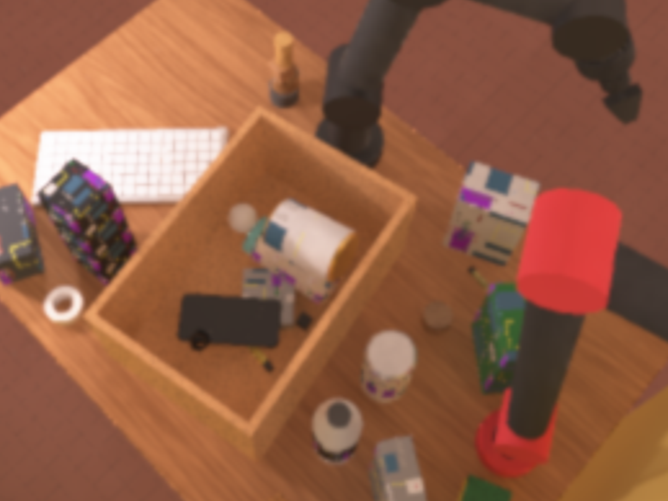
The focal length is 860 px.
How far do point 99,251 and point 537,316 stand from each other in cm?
66.6

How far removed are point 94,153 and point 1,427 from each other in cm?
92.8

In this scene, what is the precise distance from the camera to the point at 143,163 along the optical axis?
1334mm

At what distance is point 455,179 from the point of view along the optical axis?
1356 mm

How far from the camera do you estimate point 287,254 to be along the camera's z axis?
3.727 ft

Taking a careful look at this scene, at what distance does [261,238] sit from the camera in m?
1.196

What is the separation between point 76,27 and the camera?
7.973 feet

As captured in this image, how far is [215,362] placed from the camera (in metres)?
1.222

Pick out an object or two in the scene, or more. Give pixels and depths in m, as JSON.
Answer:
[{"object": "box", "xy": [9, 233], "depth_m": 1.213}, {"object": "can", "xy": [310, 241], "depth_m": 1.112}, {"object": "keyboard", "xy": [135, 161], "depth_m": 1.332}]

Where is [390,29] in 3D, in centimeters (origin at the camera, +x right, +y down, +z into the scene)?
(6.8, -27.3, 104.0)

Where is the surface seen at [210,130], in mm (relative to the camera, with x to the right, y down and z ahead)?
(-202, -195, 1362)

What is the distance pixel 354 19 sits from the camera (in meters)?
2.469

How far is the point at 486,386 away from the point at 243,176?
0.456 meters

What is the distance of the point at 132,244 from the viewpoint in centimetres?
124.7
